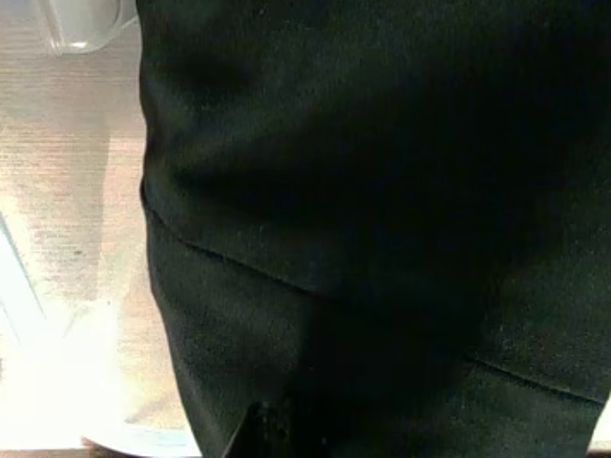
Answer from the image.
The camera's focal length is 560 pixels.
deeper of point [532, 252] and point [38, 123] = point [38, 123]
distance from point [38, 123] to point [462, 2] (inches) = 7.4
distance from point [579, 226] to point [458, 219] (inches) = 0.9
viewer distance to point [579, 226] (inches) = 4.5
range to point [458, 219] (inches) = 4.7
dist point [515, 207] to point [446, 43] (inches) = 1.4
point [446, 43] distance to camera (inches) = 4.5
depth to point [515, 207] (inches) = 4.6
